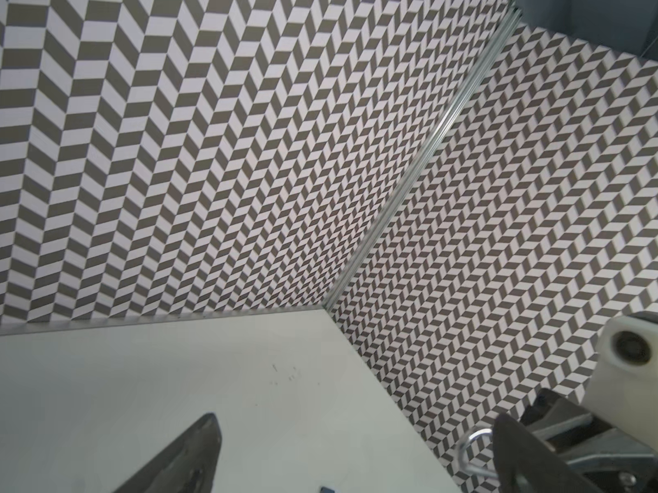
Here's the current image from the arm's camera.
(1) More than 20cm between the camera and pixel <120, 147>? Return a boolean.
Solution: True
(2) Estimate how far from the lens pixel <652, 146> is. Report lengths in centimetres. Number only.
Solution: 51.7
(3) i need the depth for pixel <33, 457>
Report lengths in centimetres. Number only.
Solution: 33.7
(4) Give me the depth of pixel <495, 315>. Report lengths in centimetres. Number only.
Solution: 65.8
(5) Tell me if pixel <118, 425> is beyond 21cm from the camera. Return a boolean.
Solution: True
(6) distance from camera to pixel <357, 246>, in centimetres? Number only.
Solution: 89.5
